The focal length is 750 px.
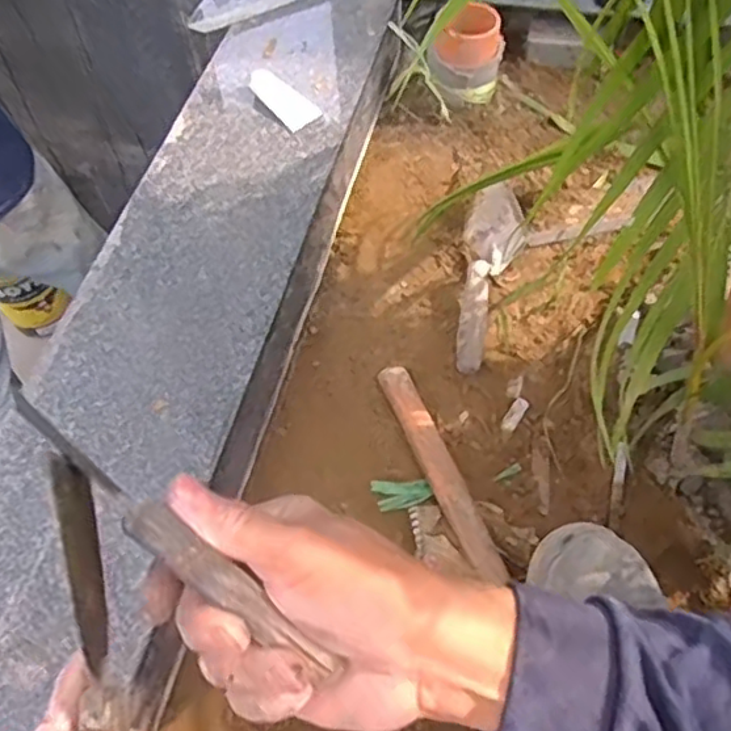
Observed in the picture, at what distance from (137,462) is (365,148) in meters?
0.567

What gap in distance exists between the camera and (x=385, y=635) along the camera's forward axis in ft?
0.912

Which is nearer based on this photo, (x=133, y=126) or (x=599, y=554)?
(x=599, y=554)

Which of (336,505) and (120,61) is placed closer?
(336,505)

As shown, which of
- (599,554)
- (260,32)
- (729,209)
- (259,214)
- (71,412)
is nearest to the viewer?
(729,209)

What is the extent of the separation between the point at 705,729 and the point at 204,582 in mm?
197

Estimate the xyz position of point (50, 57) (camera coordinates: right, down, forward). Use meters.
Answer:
(-0.608, -0.596, 1.448)

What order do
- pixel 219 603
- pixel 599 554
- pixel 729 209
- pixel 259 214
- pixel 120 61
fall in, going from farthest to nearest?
pixel 120 61 → pixel 259 214 → pixel 599 554 → pixel 729 209 → pixel 219 603

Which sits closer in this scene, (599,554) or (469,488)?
(599,554)

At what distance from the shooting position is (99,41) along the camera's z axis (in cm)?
139.0

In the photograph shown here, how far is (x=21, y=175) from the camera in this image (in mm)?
1279

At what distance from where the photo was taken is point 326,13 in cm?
104.0

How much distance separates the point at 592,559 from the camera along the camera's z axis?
1.850ft

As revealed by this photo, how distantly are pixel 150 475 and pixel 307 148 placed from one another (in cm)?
44.2

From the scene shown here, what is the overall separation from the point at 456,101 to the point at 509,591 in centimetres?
85.2

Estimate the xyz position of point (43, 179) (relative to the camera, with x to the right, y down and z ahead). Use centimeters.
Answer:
(-58.6, -33.9, 136.6)

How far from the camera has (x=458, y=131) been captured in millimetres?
1024

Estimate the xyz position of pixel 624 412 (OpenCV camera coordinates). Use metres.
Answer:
(0.200, 0.037, 0.581)

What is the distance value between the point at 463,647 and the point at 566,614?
0.046 m

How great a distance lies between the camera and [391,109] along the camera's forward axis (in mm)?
1076

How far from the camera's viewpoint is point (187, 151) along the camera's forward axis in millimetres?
904

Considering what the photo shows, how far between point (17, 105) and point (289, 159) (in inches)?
38.23

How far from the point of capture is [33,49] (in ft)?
4.714
